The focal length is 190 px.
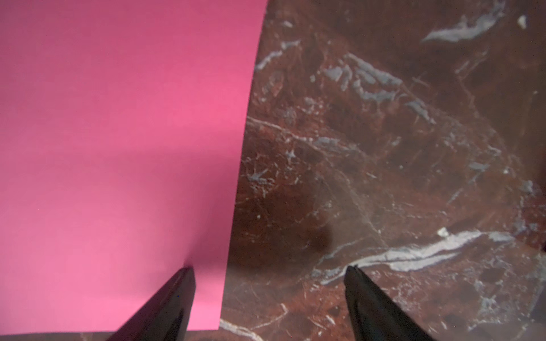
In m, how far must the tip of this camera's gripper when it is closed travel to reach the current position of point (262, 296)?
0.022

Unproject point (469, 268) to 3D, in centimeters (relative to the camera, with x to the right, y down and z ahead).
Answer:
(13.4, 6.3, 12.7)

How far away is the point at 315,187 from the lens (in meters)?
0.093

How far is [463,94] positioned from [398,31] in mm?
45

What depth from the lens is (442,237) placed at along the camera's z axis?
11.5 centimetres

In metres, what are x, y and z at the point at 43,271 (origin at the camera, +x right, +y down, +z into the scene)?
(-0.100, 0.043, 0.085)

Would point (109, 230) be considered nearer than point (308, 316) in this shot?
Yes

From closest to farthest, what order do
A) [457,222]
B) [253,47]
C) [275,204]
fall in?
1. [253,47]
2. [275,204]
3. [457,222]

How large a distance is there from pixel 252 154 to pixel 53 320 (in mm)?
124

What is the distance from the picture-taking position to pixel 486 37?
0.084 metres

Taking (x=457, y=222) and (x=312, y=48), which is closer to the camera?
(x=312, y=48)

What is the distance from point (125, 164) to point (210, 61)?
5.1cm

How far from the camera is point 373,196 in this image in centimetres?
10.0

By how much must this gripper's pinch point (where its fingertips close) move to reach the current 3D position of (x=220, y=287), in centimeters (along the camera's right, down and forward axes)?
(-2.6, 0.9, 0.7)

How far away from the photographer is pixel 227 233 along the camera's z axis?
0.307 feet

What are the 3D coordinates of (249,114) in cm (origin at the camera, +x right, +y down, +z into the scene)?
(-0.8, -2.0, 7.9)

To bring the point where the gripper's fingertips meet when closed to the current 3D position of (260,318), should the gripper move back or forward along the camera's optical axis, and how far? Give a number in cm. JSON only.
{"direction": "forward", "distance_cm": 1.8}

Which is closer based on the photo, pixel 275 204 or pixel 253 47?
pixel 253 47

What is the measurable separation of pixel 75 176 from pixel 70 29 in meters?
0.049

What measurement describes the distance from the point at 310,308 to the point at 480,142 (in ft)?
0.414

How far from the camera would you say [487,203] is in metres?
0.113

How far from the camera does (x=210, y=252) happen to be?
9.5 centimetres

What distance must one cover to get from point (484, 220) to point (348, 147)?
105 millimetres

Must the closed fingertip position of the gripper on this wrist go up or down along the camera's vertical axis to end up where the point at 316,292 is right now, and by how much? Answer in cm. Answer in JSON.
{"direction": "down", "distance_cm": 1.9}

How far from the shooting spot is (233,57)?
2.85 inches

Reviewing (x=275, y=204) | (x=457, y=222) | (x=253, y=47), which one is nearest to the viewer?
(x=253, y=47)

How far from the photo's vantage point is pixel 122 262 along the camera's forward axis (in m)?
0.089
